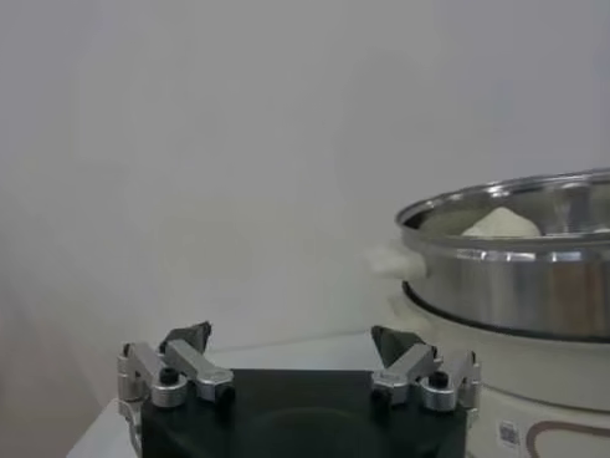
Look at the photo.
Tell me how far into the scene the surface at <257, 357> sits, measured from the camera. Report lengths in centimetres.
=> I'd estimate 65.1cm.
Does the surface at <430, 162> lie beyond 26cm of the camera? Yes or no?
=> yes
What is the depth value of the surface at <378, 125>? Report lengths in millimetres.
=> 617mm or so.
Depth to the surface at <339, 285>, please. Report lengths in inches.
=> 26.3in.
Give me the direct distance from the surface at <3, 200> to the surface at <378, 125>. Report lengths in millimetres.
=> Approximately 634mm.
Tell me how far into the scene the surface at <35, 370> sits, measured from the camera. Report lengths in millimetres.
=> Depth: 730mm.
